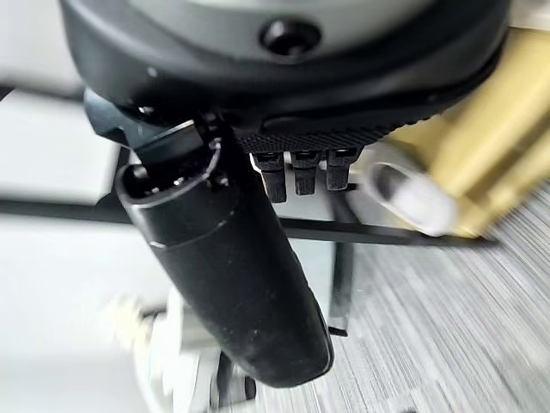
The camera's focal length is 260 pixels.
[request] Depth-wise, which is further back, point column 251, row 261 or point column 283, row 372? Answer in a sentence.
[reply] The more distant is point column 283, row 372.
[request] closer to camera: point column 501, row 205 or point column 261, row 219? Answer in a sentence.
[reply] The nearer one is point column 261, row 219.
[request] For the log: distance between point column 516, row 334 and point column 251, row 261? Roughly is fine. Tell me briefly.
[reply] Estimated: 758 mm.
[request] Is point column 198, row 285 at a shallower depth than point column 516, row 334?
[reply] yes
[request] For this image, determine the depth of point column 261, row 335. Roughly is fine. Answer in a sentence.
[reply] I'd estimate 85 mm.
